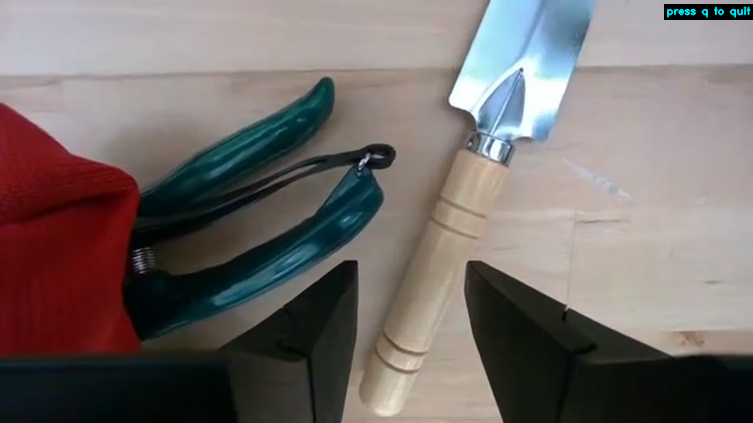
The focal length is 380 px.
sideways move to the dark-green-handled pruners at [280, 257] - Left 1.5 inches.
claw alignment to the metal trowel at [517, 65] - Right 1.3 inches, then up 2.3 inches.
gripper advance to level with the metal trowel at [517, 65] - 1.1 inches.
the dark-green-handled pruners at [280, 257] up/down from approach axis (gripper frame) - Up 0.2 inches.
